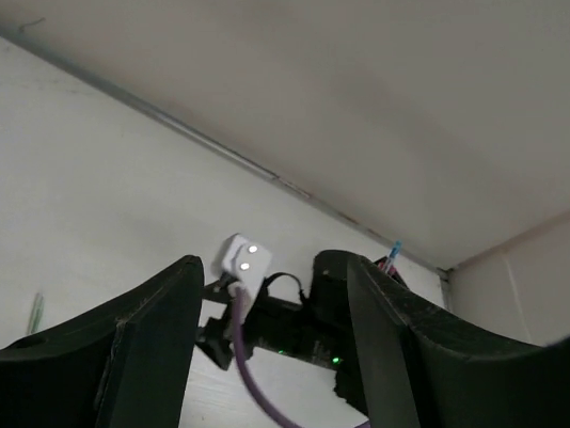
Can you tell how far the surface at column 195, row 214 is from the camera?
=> 68.0 cm
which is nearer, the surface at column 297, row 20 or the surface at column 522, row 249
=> the surface at column 297, row 20
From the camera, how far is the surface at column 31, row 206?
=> 52.8 cm
